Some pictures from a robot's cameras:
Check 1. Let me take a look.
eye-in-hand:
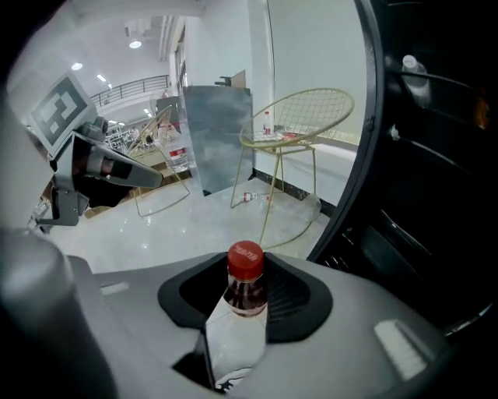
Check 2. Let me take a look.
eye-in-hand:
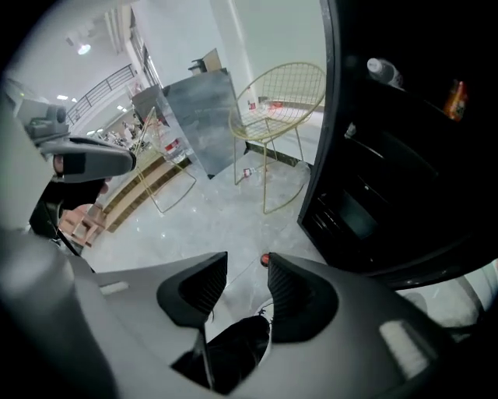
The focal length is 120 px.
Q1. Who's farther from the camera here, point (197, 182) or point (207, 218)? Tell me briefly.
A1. It's point (197, 182).

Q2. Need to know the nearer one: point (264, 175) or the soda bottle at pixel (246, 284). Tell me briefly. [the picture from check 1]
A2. The soda bottle at pixel (246, 284), I think.

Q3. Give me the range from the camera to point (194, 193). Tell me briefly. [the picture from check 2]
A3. I'd estimate 103.2 cm.

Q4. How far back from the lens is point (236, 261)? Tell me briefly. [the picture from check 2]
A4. The camera is 60.1 cm from point (236, 261).

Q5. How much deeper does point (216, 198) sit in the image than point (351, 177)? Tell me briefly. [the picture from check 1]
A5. 72.3 cm.

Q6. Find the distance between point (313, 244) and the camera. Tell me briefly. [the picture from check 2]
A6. Looks like 56.3 cm.

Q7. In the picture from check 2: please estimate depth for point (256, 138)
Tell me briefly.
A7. Somewhere near 45.9 cm.

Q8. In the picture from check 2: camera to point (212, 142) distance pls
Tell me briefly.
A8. It's roughly 93.0 cm from the lens.

